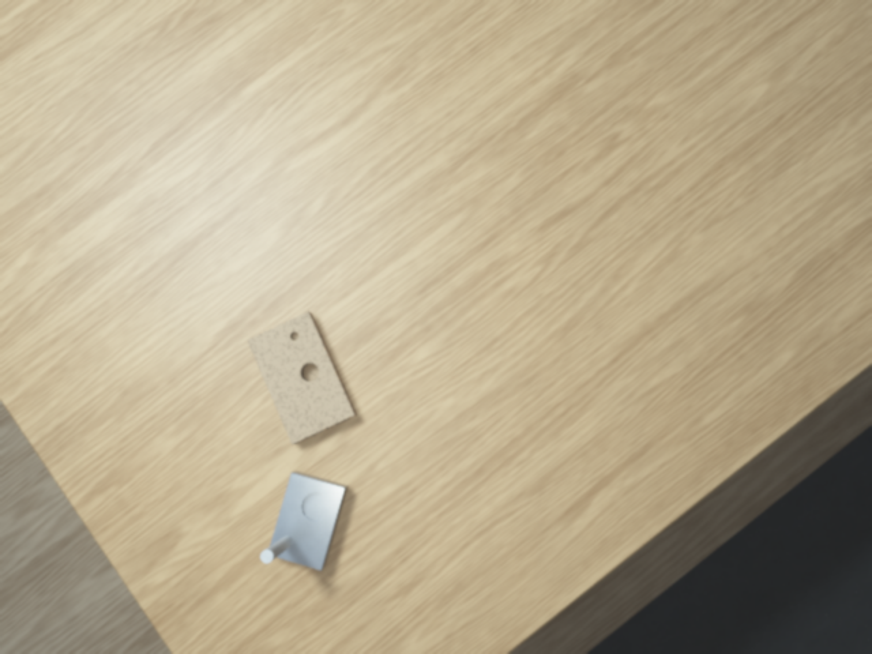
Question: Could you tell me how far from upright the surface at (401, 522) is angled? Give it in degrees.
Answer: 90°

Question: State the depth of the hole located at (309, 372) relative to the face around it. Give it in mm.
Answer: 13 mm

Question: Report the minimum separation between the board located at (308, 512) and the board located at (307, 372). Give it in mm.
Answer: 23 mm

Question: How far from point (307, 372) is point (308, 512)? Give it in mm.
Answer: 121 mm

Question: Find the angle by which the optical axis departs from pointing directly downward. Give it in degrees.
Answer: 7°

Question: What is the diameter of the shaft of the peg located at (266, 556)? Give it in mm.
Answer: 10 mm

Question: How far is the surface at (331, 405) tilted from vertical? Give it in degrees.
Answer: 90°

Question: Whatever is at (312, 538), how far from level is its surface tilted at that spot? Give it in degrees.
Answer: 0°

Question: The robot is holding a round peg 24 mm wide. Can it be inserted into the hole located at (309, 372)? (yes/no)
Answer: No

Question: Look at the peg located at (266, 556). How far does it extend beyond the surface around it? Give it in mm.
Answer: 65 mm

